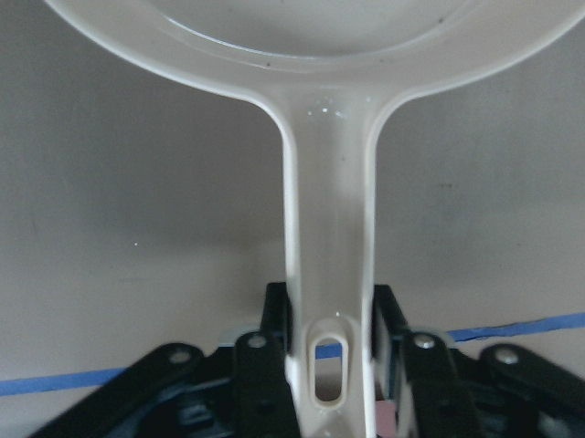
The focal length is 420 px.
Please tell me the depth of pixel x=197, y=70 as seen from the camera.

About 13.8cm.

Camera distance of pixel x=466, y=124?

About 21.2cm.

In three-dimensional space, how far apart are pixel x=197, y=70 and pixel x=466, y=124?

About 13.9cm.

